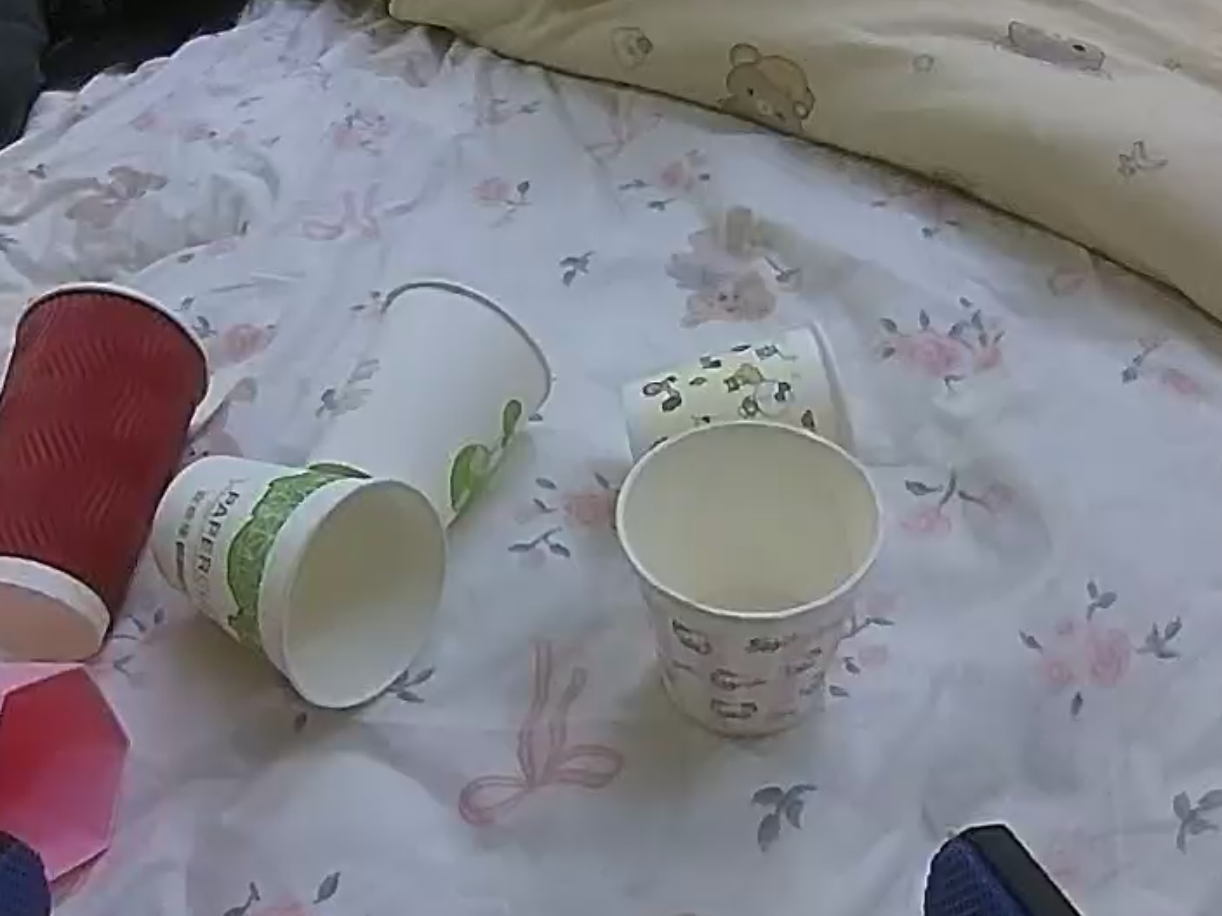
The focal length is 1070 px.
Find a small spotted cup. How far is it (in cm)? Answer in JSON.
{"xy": [739, 386], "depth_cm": 33.6}
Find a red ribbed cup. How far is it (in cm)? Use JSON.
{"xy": [77, 463], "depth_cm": 36.9}
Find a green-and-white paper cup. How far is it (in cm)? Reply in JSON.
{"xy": [312, 576], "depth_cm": 31.2}
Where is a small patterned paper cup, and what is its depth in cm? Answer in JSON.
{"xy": [750, 576], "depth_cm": 27.8}
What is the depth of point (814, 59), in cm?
48.1
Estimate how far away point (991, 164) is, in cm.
42.4
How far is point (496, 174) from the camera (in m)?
0.564
